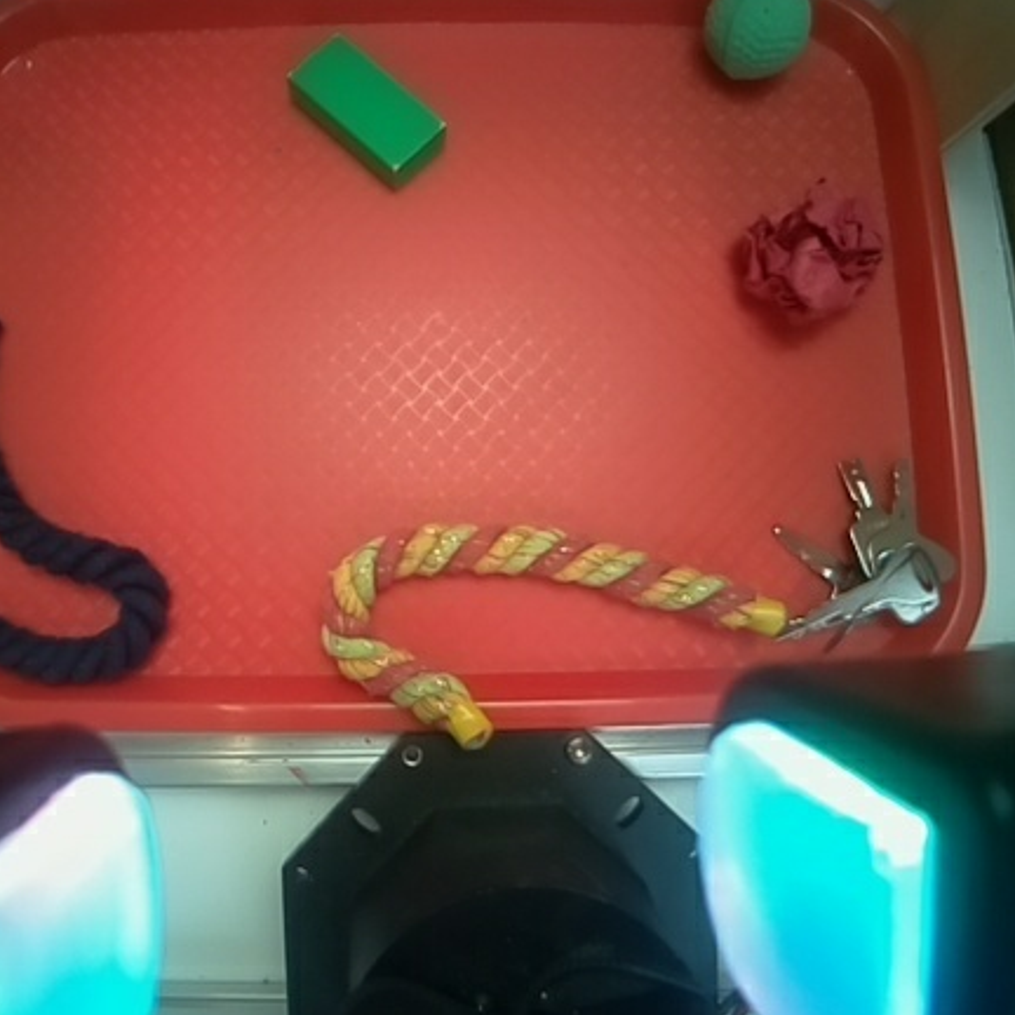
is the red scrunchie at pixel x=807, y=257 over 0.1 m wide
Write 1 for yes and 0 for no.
0
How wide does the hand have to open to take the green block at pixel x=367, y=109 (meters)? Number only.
0.032
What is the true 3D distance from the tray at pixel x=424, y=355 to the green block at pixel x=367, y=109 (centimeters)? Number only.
10.0
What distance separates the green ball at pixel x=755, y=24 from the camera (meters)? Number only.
0.286
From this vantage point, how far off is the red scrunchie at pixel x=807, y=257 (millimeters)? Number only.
285
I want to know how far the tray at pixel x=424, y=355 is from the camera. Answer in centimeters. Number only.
30.1
